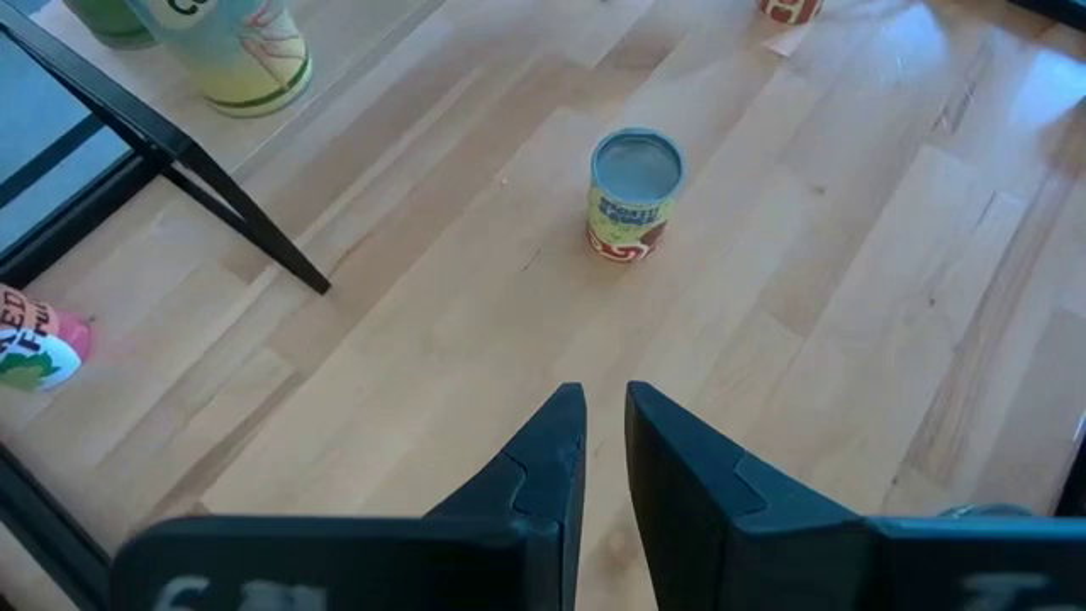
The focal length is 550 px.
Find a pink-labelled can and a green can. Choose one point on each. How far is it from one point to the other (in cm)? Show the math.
Pink-labelled can: pixel (43, 333), depth ≈ 38.0 cm
Green can: pixel (638, 168), depth ≈ 37.9 cm
Offset across the image ≈ 43.1 cm
Depth offset = 38.0 − 37.9 = 0.1 cm
Distance = √(offset across the image² + depth offset²) = √(43.1² + 0.1²) = 43.1 cm
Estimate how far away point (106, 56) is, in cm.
33.0
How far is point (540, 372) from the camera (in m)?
0.41
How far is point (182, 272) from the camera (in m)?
0.44
